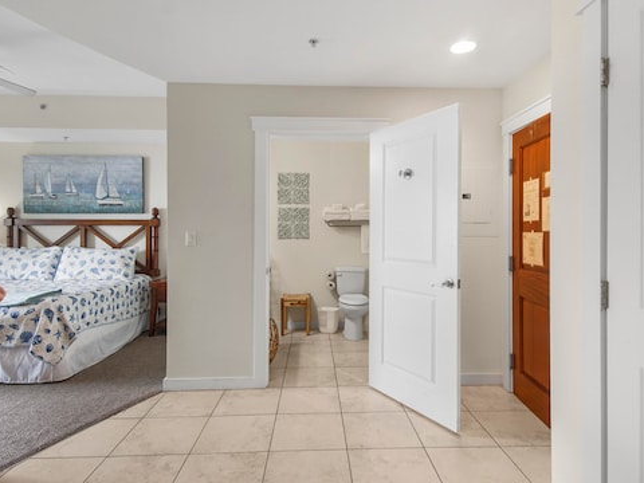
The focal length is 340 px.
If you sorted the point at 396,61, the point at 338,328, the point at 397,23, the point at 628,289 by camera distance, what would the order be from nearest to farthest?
the point at 628,289 → the point at 397,23 → the point at 396,61 → the point at 338,328

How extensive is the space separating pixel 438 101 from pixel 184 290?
8.18ft

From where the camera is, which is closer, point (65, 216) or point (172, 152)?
point (172, 152)

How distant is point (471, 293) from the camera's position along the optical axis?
2.62m

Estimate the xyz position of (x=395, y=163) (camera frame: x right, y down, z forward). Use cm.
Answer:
(54, -57, 244)

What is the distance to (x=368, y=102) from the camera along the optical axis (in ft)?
8.75

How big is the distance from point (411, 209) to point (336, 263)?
7.18 feet

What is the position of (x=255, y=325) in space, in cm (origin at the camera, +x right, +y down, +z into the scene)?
(-51, 66, 264)

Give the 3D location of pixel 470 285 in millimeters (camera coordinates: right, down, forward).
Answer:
(1175, 344, 2619)

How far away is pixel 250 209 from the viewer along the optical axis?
265cm

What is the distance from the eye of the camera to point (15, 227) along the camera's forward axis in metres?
4.52

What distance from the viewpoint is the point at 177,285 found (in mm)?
2637

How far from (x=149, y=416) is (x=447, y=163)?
2554 millimetres

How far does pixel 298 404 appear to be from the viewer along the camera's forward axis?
7.86ft

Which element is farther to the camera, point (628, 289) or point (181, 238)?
point (181, 238)

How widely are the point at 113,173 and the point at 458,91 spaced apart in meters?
4.31

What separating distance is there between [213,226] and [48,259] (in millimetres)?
2894

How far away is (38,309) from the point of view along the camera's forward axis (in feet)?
9.00

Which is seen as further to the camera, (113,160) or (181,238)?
(113,160)

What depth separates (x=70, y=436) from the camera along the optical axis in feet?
6.76

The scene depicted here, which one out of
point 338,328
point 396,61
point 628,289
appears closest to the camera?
point 628,289

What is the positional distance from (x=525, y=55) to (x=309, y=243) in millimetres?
2960

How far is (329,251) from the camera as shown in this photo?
173 inches
